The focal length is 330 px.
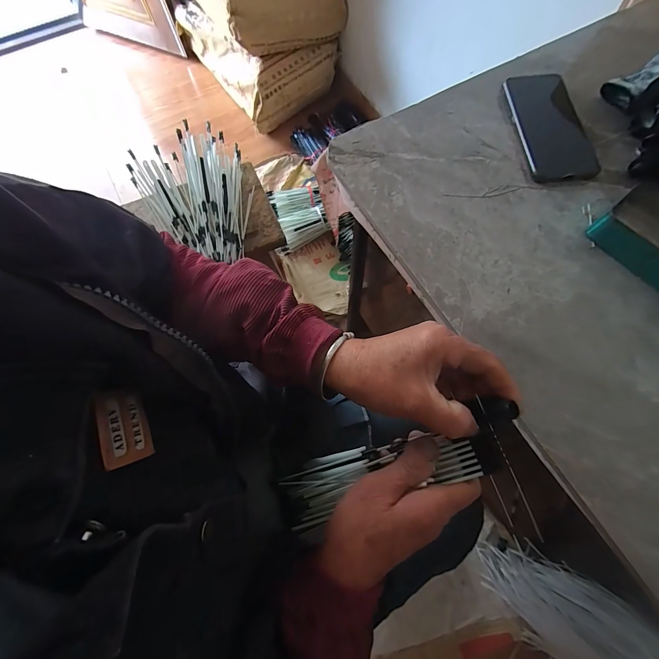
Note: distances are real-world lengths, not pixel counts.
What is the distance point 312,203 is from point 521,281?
101.1 cm

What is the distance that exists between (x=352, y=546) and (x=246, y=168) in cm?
77.2

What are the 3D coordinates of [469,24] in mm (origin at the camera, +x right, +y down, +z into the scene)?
(534, -1164, 1243)

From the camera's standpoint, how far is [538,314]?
330 mm

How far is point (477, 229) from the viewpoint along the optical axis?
0.37 m

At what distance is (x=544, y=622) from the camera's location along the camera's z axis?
2.196 ft

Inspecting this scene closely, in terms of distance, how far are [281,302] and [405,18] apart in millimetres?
1558

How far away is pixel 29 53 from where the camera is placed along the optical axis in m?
1.77

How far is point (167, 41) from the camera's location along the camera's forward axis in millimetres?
1725

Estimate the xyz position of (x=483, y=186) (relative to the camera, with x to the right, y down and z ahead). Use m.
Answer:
(0.183, -0.170, 0.385)

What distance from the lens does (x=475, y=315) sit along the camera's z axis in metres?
0.33

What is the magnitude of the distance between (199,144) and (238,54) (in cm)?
100.1

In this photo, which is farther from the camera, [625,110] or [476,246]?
[625,110]

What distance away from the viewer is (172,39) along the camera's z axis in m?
1.73

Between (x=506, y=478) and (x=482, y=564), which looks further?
(x=506, y=478)

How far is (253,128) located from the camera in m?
1.43

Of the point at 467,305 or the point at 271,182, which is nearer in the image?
the point at 467,305

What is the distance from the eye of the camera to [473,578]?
0.89 meters

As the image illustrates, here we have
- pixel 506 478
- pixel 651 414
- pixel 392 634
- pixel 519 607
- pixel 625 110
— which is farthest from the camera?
pixel 506 478

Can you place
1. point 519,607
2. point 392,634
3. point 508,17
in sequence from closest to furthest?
point 519,607 < point 392,634 < point 508,17

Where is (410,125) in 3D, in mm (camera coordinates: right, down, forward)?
(105, -264, 422)

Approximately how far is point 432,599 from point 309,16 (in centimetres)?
188.8

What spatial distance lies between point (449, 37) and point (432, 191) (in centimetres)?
137.7
